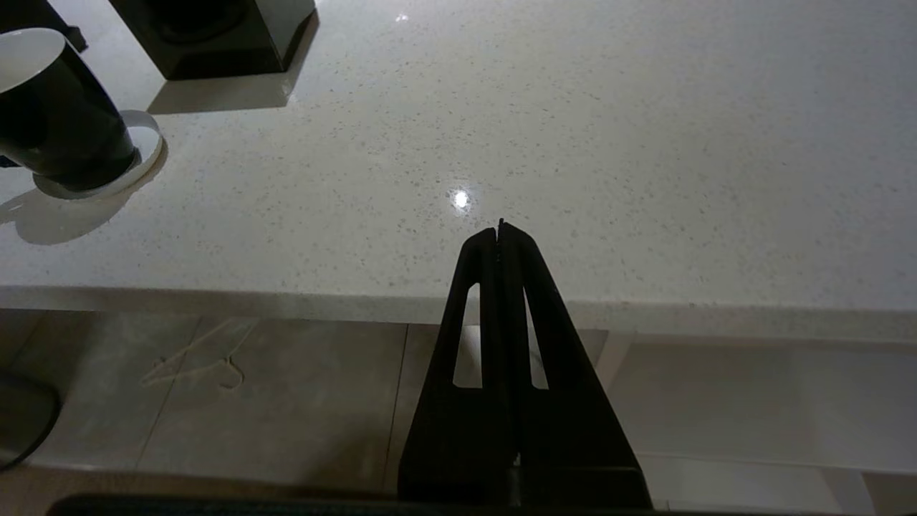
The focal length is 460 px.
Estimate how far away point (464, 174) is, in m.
0.347
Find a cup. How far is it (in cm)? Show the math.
Position in the image: (50, 115)
Endpoints: (69, 44), (69, 189)
Size in the image = 189 - 44 = 145 px
Actual size ~ 10.7 cm
Distance from the camera = focal length * actual size / size in the image = 460 * 10.7 / 145 = 33.9 cm
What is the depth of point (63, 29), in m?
0.497
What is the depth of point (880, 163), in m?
0.313
